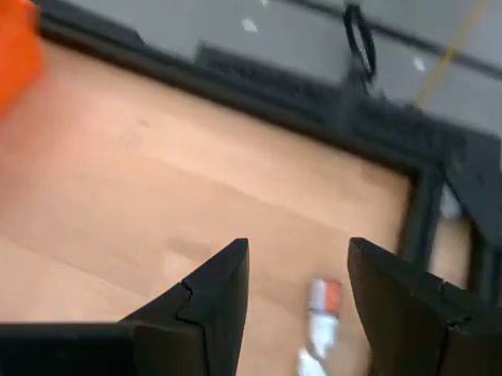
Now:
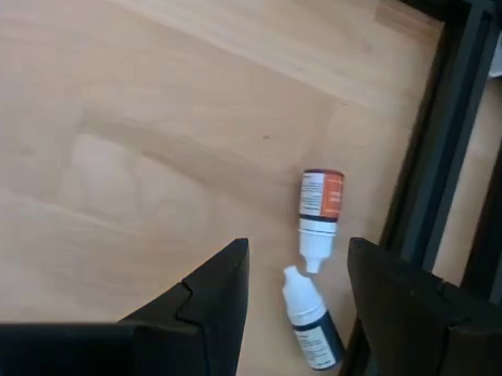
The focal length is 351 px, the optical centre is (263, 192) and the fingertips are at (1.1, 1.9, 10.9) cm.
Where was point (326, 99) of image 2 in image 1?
[330, 231]
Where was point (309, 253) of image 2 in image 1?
[316, 339]
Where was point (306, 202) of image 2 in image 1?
[313, 301]
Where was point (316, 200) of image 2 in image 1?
[322, 300]
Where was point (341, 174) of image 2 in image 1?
[340, 283]
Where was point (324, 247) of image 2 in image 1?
[328, 335]
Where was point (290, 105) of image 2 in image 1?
[304, 235]
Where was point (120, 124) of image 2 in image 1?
[191, 246]
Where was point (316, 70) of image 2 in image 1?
[323, 212]
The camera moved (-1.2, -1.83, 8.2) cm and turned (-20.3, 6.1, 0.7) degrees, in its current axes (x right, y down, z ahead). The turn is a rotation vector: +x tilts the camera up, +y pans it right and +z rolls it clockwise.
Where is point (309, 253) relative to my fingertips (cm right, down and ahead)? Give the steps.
Match in image 1: (316, 339)
Lens distortion: small
Without the rotation = (316, 339) rotated by (20.3, -6.1, -0.7) degrees = (276, 206)
Parallax in y = 206 − 253 = -47 px
Pixels from centre = 206 − 192 = 14 px
Depth = (focal length × move down − pixels from centre × move ahead) ÷ parallax = (351 × (-1.83) − 14 × 8.2) ÷ (-47) = (-642.33 − 114.8) ÷ (-47) = -757.13 ÷ (-47) = 16.1 cm
Right of the camera = (x − centre x) × depth ÷ focal length = (309 − 263) × 16.1 ÷ 351 = 2.1 cm
Down from the camera = (y − centre y) × depth ÷ focal length = (253 − 192) × 16.1 ÷ 351 = 2.8 cm
Offset = (right, down, depth) − fingertips = (2.1, 2.8, 16.1) − (1.1, 1.9, 10.9) = (1.0, 0.9, 5.2) cm
If I closed now, would that point be between the fingertips? no
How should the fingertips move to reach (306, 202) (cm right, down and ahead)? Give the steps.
Match in image 1: (313, 301)
Lens distortion: small
Without the rotation = (313, 301) rotated by (20.3, -6.1, -0.7) degrees = (274, 172)
Parallax in x = 274 − 306 = -32 px
Pixels from centre = 274 − 263 = 11 px
Depth = (focal length × move right − pixels from centre × move ahead) ÷ parallax = (351 × (-1.2) − 11 × 8.2) ÷ (-32) = (-421.2 − 90.2) ÷ (-32) = -511.4 ÷ (-32) = 16.0 cm
Right of the camera = (x − centre x) × depth ÷ focal length = (306 − 263) × 16.0 ÷ 351 = 2.0 cm
Down from the camera = (y − centre y) × depth ÷ focal length = (202 − 192) × 16.0 ÷ 351 = 0.5 cm
Offset = (right, down, depth) − fingertips = (2.0, 0.5, 16.0) − (1.1, 1.9, 10.9) = (0.9, -1.4, 5.1) cm
If I closed now, would that point be between the fingertips? no
